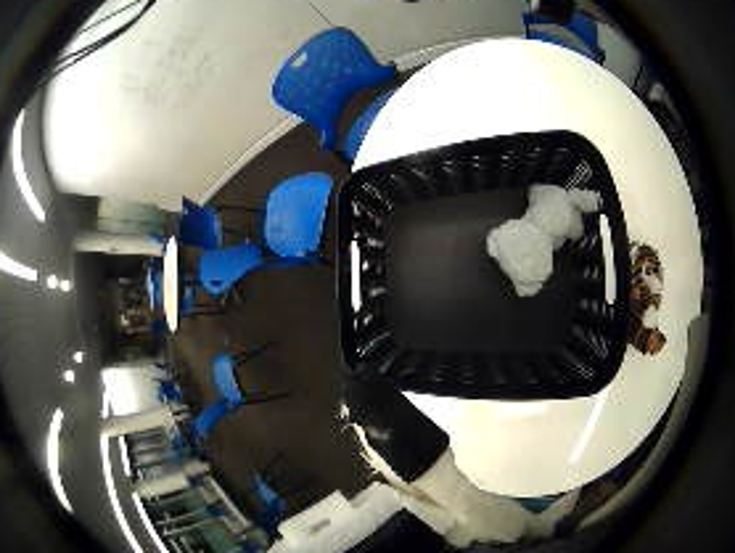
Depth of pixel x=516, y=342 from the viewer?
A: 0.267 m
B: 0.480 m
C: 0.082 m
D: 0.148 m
A
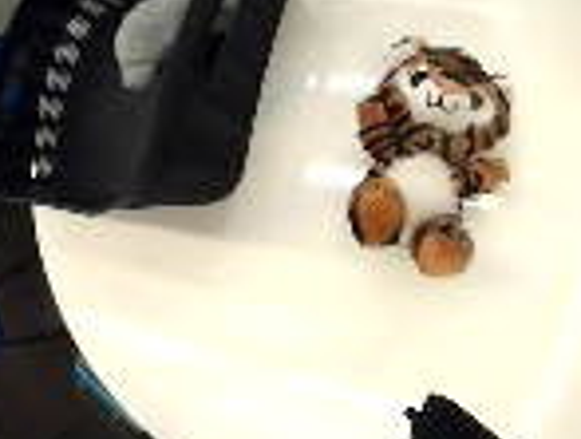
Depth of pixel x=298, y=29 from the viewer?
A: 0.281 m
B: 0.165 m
A
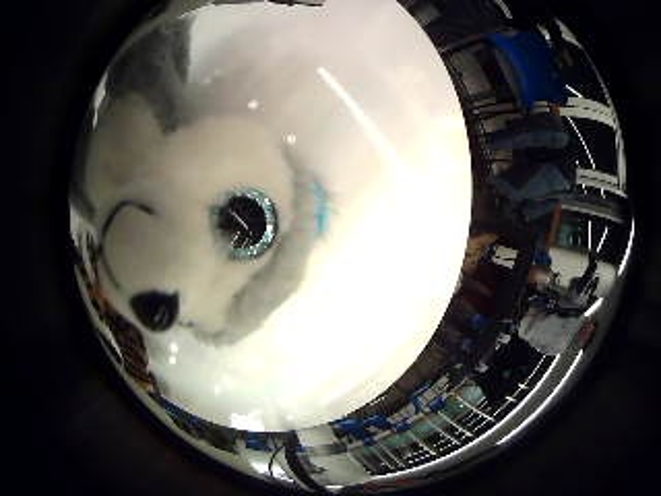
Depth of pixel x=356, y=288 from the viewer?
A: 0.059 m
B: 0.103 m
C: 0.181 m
B
